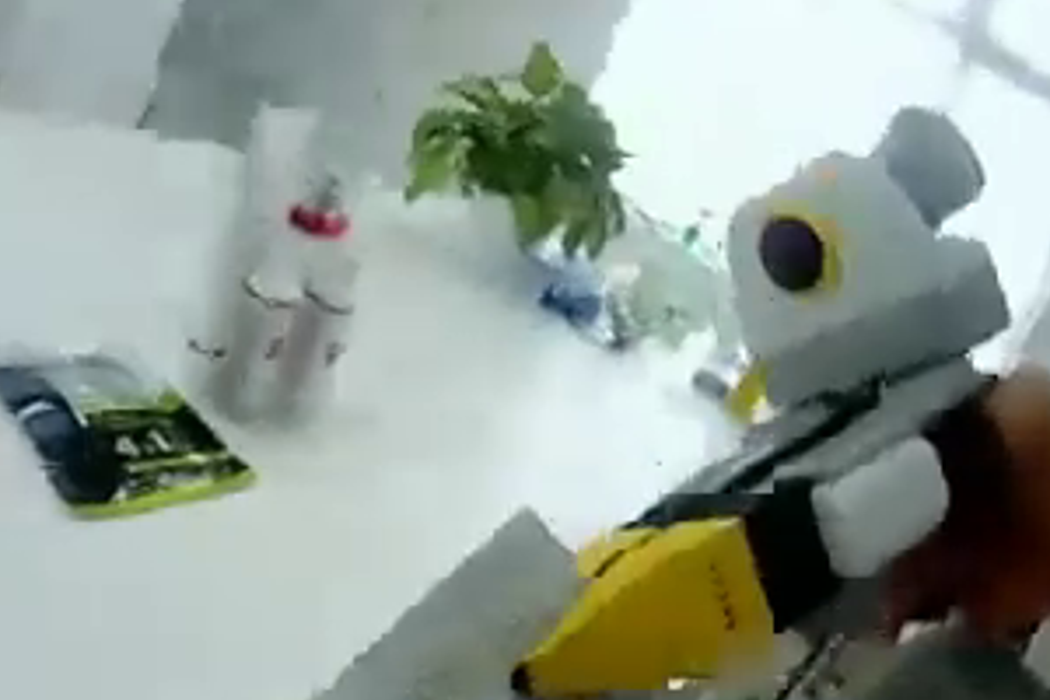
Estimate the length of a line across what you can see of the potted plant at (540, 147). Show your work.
Physical size ≈ 31.0 cm
Edge pixels: (439, 105), (610, 177)
Size in the image = √((610 - 439)² + (177 - 105)²) = 186 px
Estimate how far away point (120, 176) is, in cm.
84.8
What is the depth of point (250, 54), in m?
3.156
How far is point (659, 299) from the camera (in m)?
1.318
